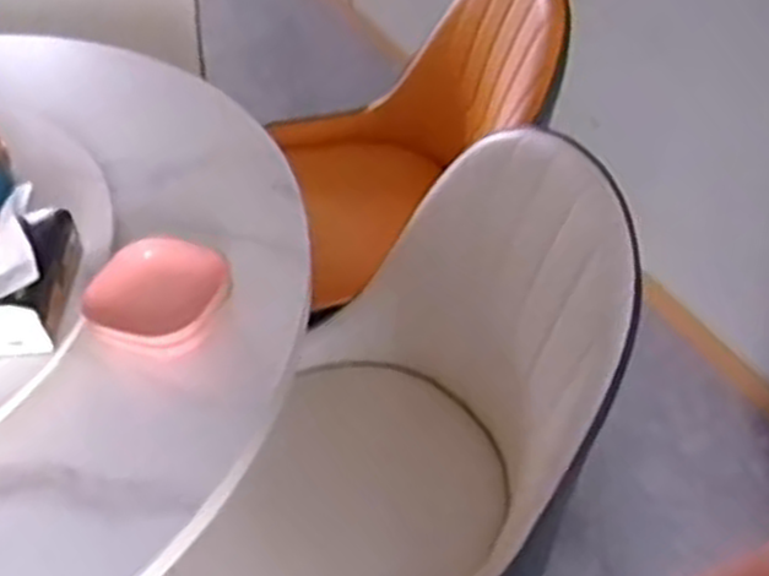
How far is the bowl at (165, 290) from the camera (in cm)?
102.4
